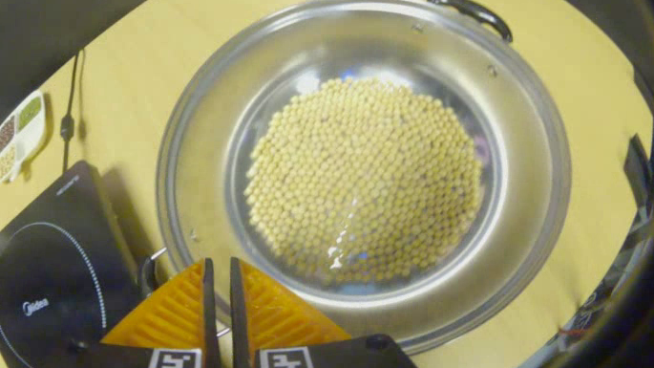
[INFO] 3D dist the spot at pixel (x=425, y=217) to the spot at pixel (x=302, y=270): 10.3 centimetres.
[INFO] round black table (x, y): No round black table in view.
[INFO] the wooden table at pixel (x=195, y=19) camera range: 34.1 centimetres.
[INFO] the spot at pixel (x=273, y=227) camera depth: 24.0 centimetres.
